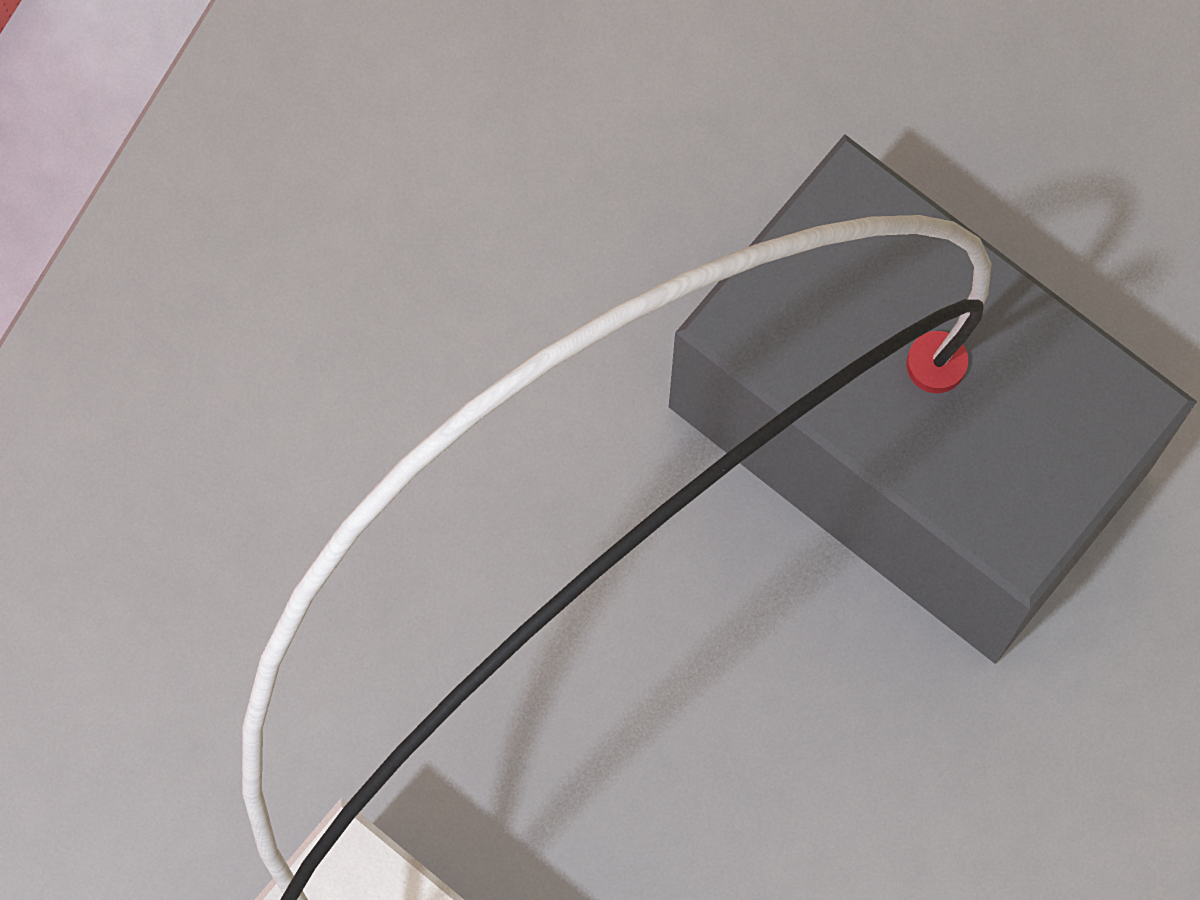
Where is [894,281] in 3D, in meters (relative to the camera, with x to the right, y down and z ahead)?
(0.080, -0.046, 0.852)

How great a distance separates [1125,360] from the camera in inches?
33.33

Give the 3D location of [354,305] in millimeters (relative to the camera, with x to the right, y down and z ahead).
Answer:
(-73, -43, 932)

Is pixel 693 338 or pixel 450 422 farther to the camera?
pixel 693 338

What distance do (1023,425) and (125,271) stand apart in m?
0.277

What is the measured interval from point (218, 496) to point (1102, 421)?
0.259 metres

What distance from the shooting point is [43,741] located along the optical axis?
0.897 m

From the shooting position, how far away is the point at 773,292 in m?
0.851

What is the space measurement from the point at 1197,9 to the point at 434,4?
0.234 m

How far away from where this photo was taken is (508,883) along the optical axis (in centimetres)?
88.7

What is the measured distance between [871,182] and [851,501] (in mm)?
88

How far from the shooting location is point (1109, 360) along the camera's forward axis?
84.6 cm

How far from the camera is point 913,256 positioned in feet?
2.802

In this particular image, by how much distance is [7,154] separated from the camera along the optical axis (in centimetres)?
177.1

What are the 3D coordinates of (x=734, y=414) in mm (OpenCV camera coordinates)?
(38, -10, 877)

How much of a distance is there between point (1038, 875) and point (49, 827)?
0.926 feet

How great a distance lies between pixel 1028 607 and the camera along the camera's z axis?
0.830m

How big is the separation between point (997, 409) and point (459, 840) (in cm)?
19.7

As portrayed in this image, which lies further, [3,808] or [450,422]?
[3,808]

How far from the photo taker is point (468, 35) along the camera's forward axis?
0.955 metres
